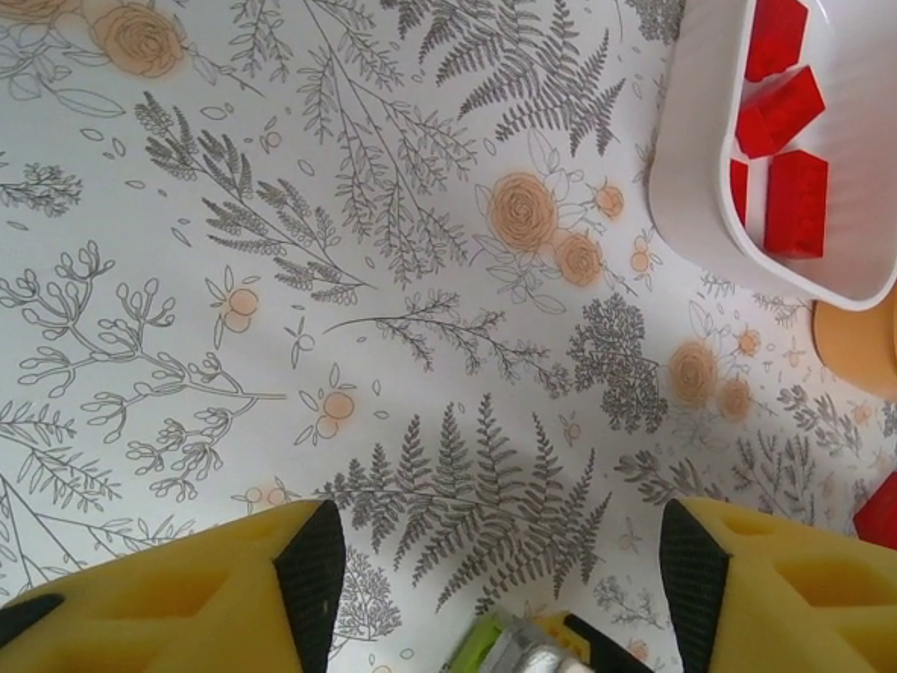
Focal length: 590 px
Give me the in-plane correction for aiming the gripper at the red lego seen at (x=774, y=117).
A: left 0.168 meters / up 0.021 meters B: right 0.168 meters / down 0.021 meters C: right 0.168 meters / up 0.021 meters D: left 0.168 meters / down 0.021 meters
C
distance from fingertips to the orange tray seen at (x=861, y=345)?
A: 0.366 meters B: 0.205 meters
A
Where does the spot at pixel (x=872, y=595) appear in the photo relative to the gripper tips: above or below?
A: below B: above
A
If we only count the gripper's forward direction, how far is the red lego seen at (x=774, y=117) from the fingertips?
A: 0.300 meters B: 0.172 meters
A
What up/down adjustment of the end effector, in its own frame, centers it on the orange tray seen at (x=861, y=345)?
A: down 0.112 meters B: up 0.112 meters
A
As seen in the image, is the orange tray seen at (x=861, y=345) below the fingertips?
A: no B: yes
A
